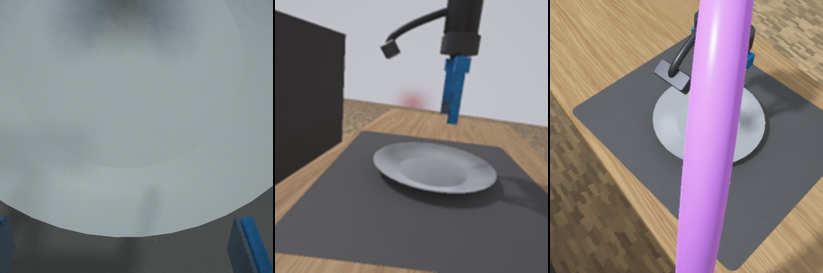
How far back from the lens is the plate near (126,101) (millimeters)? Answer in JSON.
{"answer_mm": 248}
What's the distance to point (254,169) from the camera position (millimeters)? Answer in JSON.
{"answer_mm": 266}
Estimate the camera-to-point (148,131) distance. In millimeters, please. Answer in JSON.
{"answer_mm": 262}
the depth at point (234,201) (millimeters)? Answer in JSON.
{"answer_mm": 276}
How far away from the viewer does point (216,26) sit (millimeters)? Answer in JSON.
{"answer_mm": 222}
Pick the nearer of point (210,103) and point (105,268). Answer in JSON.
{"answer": "point (210,103)"}
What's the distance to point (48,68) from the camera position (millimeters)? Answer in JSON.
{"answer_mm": 233}
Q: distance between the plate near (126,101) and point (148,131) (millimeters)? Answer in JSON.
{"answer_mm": 28}
